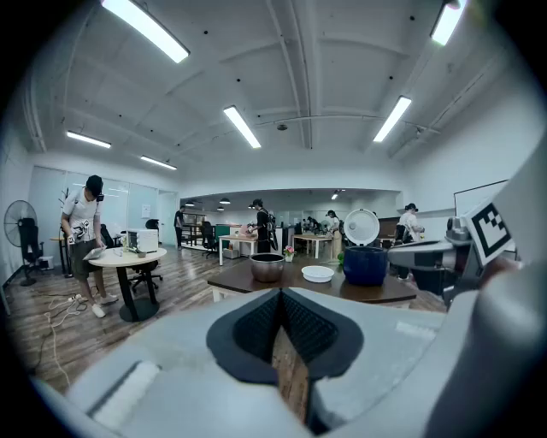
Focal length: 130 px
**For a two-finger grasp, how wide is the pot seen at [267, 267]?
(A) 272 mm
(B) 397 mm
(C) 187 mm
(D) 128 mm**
(C)

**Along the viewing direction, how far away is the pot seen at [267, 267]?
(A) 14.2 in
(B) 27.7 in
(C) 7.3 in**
(B)

